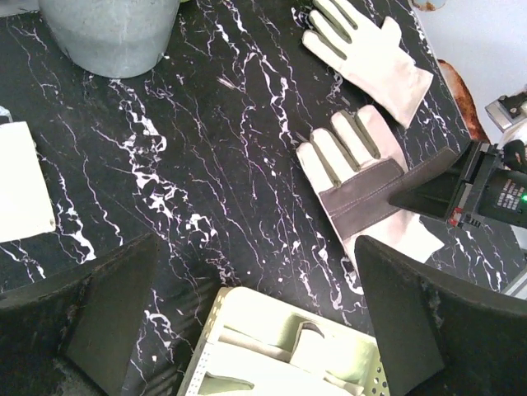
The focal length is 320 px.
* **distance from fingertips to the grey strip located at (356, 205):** 34 centimetres
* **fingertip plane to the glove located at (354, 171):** 25 centimetres
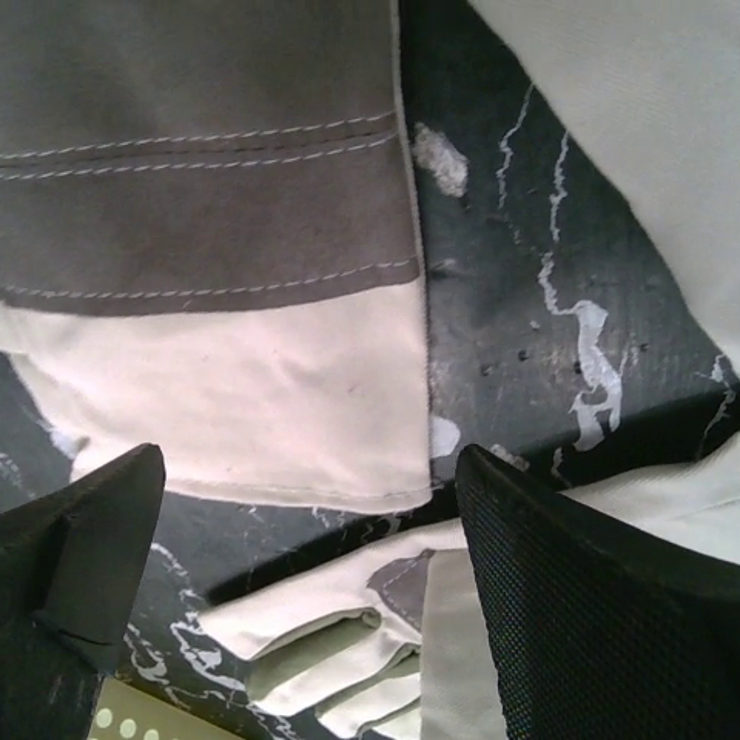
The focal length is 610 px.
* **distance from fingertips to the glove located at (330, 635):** 13 centimetres
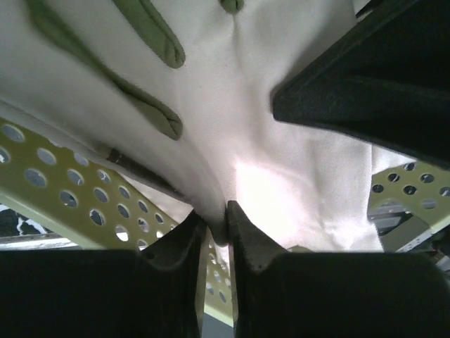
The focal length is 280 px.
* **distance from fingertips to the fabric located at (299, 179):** 5 centimetres
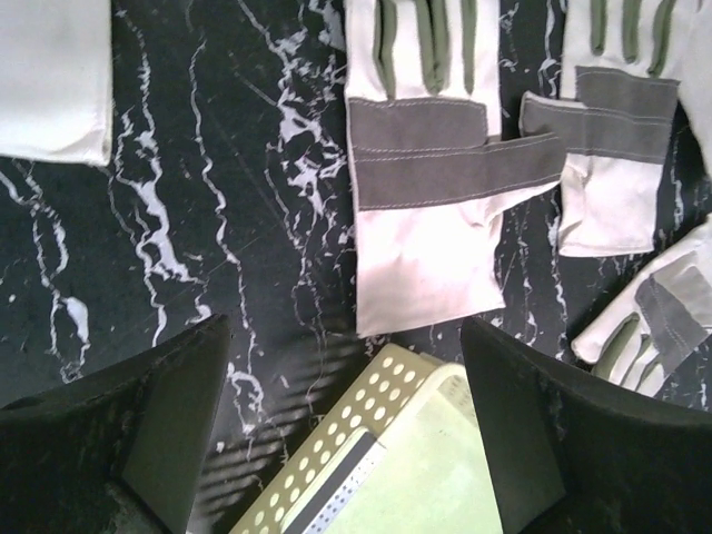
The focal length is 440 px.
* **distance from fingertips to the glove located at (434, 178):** 19 centimetres
